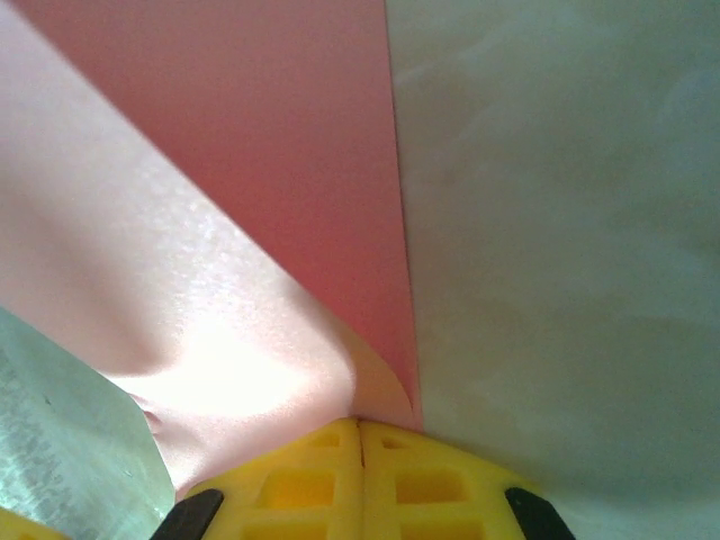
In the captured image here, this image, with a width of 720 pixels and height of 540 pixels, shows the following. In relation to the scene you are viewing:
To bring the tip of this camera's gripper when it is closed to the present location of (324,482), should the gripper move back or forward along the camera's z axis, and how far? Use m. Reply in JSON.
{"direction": "back", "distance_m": 0.023}

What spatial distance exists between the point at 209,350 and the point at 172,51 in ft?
0.211

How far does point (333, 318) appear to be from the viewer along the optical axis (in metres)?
0.080

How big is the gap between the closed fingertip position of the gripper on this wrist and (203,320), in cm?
4.5

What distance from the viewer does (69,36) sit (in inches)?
3.33

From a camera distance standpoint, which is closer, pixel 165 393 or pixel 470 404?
pixel 470 404

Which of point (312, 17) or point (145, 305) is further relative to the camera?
point (145, 305)

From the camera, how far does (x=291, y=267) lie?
80 millimetres

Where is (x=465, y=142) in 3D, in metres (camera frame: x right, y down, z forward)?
(0.014, -0.017, 0.057)

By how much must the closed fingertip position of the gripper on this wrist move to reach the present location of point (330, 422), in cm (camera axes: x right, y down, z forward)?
(-0.7, -0.4, 0.1)

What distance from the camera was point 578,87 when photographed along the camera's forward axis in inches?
1.90

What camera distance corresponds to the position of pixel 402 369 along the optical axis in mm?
78

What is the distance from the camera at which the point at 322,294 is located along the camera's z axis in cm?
7.9

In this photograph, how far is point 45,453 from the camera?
24.0 centimetres

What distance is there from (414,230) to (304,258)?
0.022m

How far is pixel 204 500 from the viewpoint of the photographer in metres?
0.061

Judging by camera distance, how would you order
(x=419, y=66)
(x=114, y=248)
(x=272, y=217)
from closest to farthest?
1. (x=419, y=66)
2. (x=272, y=217)
3. (x=114, y=248)

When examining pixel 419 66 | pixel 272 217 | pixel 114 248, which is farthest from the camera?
pixel 114 248

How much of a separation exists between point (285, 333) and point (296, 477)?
28 mm

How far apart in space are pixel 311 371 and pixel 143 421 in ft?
0.304

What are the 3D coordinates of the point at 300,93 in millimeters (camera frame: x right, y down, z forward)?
(-9, -27, 65)

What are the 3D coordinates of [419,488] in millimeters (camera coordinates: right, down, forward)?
(10, 35, 72)

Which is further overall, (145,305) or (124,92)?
(145,305)

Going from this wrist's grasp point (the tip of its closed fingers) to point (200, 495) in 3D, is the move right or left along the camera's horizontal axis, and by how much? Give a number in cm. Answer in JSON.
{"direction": "left", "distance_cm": 2.3}

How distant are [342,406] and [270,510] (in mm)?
33

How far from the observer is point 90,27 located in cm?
8.1

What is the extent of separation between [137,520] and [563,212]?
0.226 metres
